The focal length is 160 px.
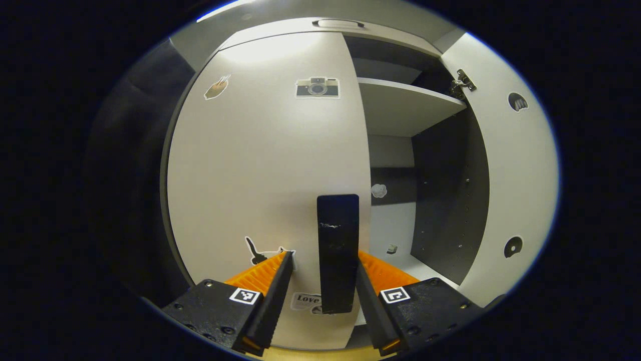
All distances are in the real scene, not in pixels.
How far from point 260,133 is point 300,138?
0.131 ft

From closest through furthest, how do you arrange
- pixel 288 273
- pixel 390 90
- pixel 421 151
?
pixel 288 273, pixel 390 90, pixel 421 151

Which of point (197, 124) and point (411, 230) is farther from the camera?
point (411, 230)

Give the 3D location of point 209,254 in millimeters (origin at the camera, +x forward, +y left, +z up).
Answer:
(136, 129, -95)

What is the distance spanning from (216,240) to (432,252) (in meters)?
0.480

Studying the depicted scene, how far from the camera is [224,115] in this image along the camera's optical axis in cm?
14.1

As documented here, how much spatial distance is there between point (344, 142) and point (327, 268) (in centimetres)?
12.1

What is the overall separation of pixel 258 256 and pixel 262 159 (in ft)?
0.357

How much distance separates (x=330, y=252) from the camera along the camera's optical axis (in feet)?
0.344

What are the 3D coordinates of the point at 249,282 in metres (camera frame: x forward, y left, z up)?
(0.079, 0.047, -0.075)

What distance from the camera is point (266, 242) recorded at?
137 mm

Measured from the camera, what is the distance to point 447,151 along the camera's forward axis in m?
0.268

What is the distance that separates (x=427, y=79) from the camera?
0.247m

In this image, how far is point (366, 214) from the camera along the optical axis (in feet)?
0.447

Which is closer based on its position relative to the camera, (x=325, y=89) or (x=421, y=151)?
(x=325, y=89)

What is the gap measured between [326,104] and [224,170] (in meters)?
0.126

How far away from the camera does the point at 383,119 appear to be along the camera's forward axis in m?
0.309

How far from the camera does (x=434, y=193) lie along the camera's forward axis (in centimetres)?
33.9

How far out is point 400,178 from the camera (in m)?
0.437

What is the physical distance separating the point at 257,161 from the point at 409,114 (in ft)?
1.014

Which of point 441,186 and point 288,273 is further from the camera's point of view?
point 441,186

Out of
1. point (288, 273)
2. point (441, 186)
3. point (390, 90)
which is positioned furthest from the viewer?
point (441, 186)

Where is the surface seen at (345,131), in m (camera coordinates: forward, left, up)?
(0.140, -0.023, 0.054)
